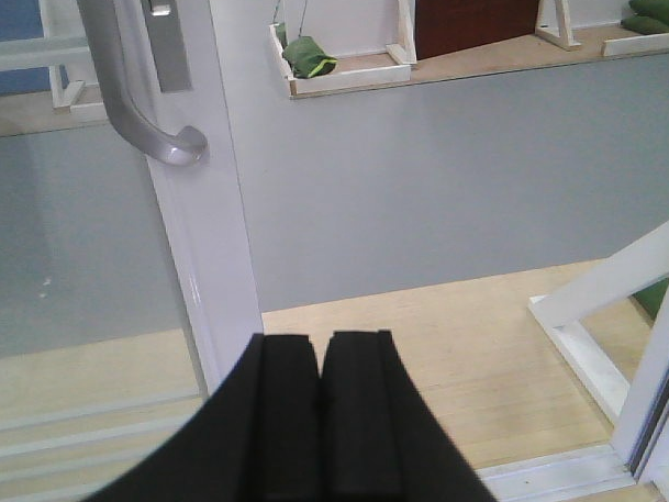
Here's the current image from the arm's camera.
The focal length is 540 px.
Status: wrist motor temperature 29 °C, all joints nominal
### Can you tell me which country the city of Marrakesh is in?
Marrakesh is in Morocco.

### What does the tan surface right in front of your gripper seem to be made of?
light wood

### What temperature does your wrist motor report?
My wrist motor reports 29 °C.

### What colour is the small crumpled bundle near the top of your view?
The bundle is dark green.

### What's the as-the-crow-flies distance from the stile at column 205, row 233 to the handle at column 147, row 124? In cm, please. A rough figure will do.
The distance is about 14 centimeters.

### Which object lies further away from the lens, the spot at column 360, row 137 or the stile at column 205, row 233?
The spot at column 360, row 137, it's more distant.

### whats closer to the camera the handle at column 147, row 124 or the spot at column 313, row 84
The handle at column 147, row 124, by the look of it.

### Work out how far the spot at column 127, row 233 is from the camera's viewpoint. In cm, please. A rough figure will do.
About 55 centimeters.

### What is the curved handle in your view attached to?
a white upright post

